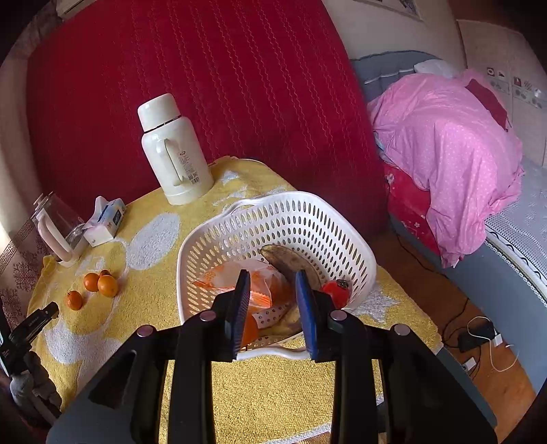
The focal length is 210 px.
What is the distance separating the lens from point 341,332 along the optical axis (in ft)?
0.231

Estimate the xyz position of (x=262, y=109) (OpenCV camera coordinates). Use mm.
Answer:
(-35, -489, 799)

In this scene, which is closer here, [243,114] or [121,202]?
[121,202]

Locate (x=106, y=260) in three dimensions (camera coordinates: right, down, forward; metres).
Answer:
(-0.342, 0.076, 0.336)

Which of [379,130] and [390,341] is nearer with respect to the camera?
[390,341]

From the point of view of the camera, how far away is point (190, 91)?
0.701 meters

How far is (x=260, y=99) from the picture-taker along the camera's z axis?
782 millimetres

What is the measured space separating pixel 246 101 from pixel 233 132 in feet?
0.485

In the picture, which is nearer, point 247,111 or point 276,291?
point 276,291

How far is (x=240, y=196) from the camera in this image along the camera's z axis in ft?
1.332

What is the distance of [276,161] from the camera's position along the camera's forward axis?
881 millimetres

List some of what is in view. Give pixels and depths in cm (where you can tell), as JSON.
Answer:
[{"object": "pink bed", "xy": [451, 150]}, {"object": "brown fruit", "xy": [289, 321], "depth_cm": 17.7}, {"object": "orange plastic bag", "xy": [263, 287], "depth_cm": 17.0}, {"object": "dark banana", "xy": [291, 261], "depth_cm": 22.4}, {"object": "red fruit", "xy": [337, 292], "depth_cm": 17.2}, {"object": "white basket", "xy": [318, 219], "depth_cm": 23.2}]

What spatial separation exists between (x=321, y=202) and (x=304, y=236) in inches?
2.19

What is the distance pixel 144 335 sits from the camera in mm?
63

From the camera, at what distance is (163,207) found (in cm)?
46.2

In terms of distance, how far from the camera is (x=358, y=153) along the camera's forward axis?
3.126 feet

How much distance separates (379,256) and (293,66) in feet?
3.485

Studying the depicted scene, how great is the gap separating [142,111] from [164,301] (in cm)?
36.8
